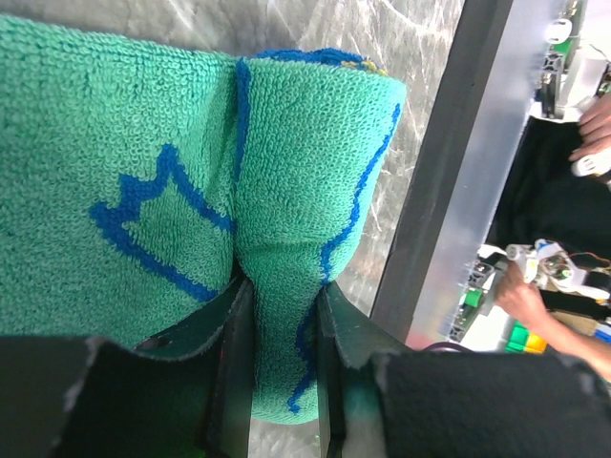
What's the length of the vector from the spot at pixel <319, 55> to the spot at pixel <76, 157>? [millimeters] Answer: about 76 mm
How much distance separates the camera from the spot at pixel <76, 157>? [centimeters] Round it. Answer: about 8 cm
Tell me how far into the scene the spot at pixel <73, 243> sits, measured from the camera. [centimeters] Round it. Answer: about 9 cm
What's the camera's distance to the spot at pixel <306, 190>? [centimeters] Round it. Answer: about 11 cm
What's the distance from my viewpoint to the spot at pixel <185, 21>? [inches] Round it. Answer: about 4 in
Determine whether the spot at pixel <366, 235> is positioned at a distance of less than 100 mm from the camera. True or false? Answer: false
